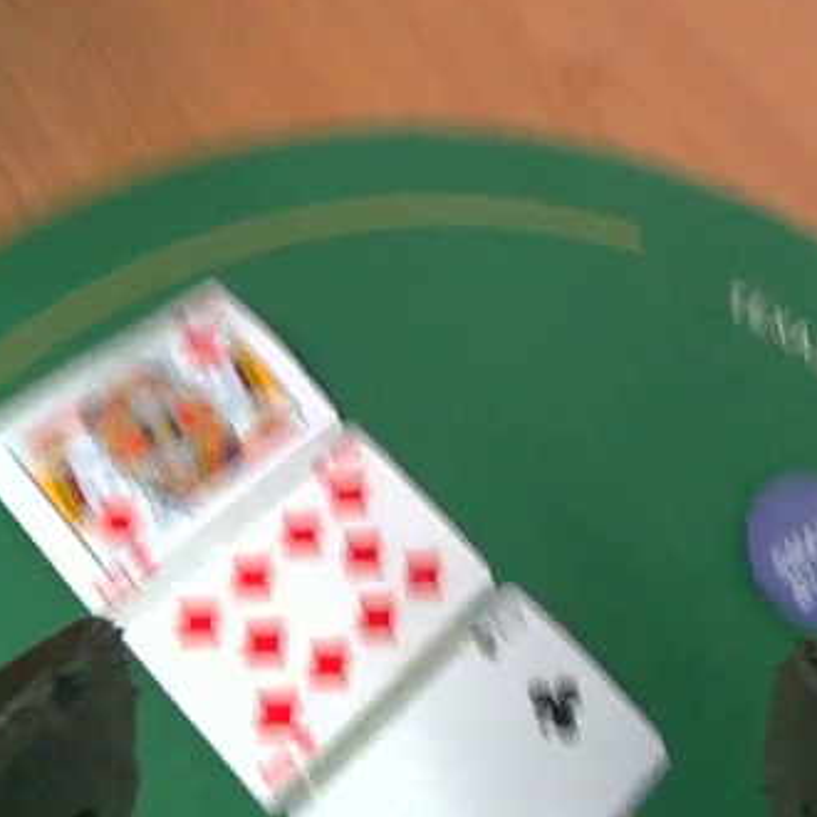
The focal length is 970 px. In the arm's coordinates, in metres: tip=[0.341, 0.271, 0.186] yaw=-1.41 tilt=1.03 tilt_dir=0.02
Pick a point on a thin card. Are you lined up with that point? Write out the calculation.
Thin card: pixel (466, 813)
Spot straight below the gripper: (310, 806)
Gap right in the image ≈ 0.040 m
Gap up in the image ≈ 0.000 m
Image right, in the arm's axes = (cos(yaw), sin(yaw)) = (cos(-1.41), sin(-1.41)) = (0.160, -0.987)
Image up, in the arm's axes = (-sin(yaw), cos(yaw)) = (0.987, 0.160)
Move = gap right × image right + gap up × image up = 0.040 × (0.160, -0.987) + 0.000 × (0.987, 0.160) = (0.006, -0.039) m
Target = tip + move = (0.341, 0.271) + (0.006, -0.039) = (0.347, 0.232) m
Length of the move = √(0.006² + (-0.039)²) = 0.039 m
Lined up (within 0.02 m)? 0.039 ≥ 0.02, so no
